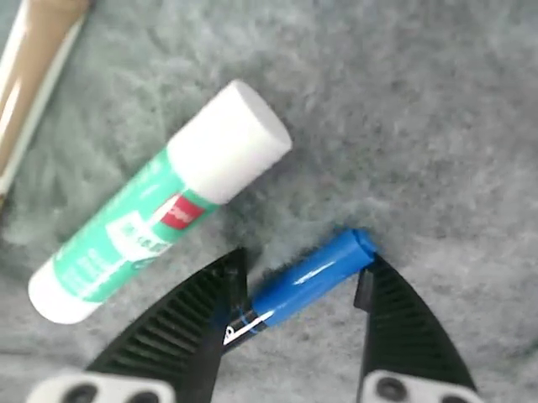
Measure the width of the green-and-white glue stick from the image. The real-world width of the green-and-white glue stick is close to 1.8 cm.
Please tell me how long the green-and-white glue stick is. Along its longest axis, the green-and-white glue stick measures 8.4 cm.
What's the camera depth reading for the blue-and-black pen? The blue-and-black pen sits 11.4 cm from the camera.
